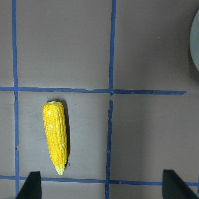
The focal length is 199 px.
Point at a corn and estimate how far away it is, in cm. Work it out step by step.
Location: (56, 135)
Opposite edges: (51, 101), (61, 174)
Apparent size = √((61 − 51)² + (174 − 101)²) = 74 px
Actual size ≈ 17.9 cm
Depth = focal length × actual size / apparent size = 199 × 17.9 / 74 = 48.1 cm
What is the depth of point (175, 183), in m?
0.125
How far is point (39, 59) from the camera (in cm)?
47.5
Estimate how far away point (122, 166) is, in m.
0.500
